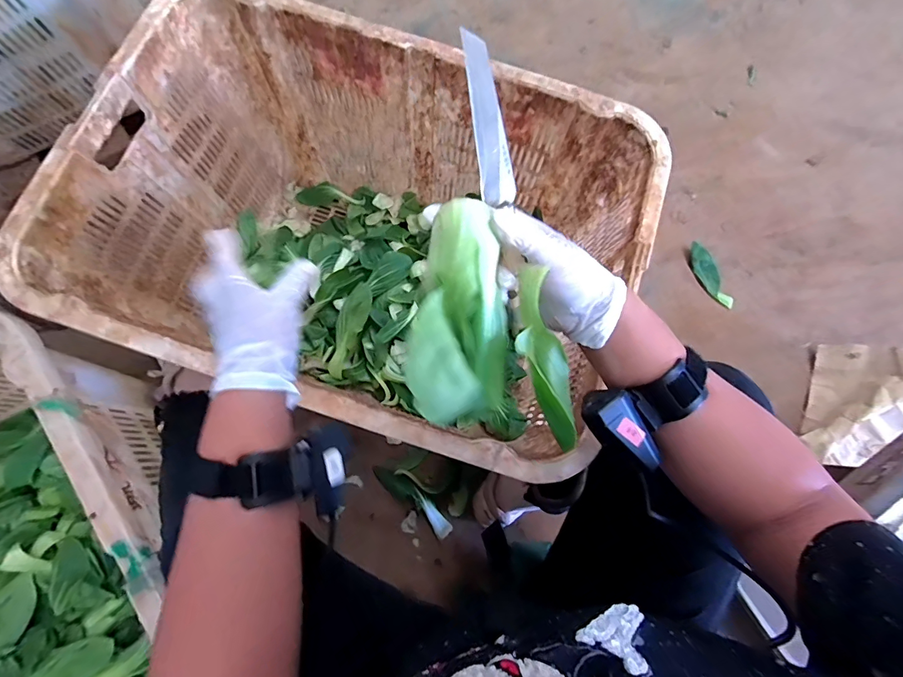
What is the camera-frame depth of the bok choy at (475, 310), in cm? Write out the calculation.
Opposite edges: (489, 205), (490, 431)
True size across the line of sight ≈ 15.6 cm
Apparent size = √((490 − 489)² + (431 − 205)²) = 226 px
Focal length ≈ 410 px
Distance from the camera = focal length × true size ÷ apparent size = 410 × 15.6 ÷ 226 = 28.3 cm
